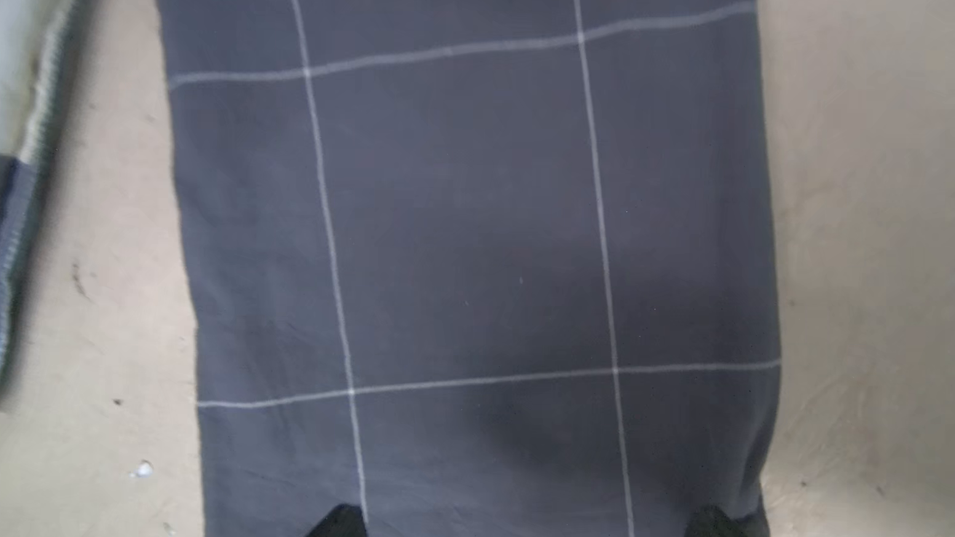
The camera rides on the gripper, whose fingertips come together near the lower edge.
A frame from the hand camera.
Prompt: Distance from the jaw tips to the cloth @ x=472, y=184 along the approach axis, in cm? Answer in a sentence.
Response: Moving straight along its axis, the tool tip reaches the level of the cloth @ x=472, y=184 after 7.7cm.

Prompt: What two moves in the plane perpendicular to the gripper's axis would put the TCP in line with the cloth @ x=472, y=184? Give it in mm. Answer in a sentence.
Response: The in-plane displacement from the gripper axis to the cloth @ x=472, y=184 amounts to 19mm left and 58mm up.

